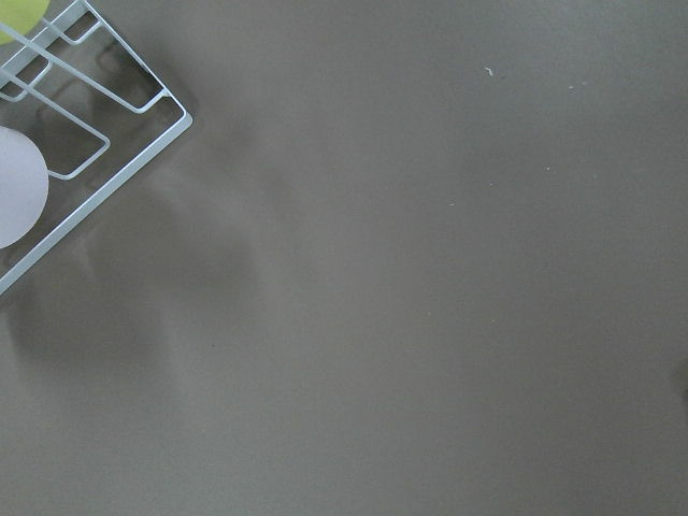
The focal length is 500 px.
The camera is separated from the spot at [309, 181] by 37.5 centimeters.
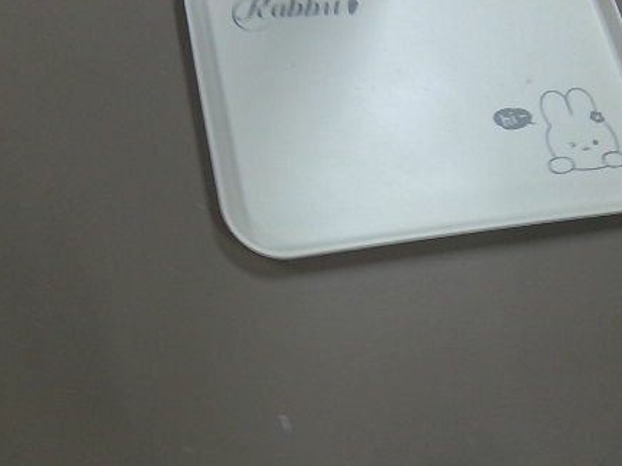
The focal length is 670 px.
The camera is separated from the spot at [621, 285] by 41.8 centimeters.
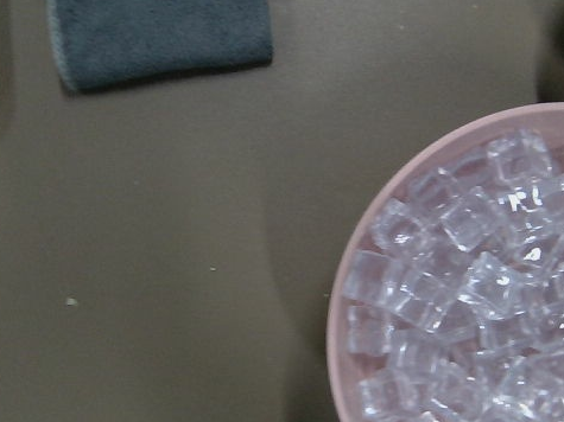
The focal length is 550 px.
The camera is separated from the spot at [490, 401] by 27.5 centimeters.
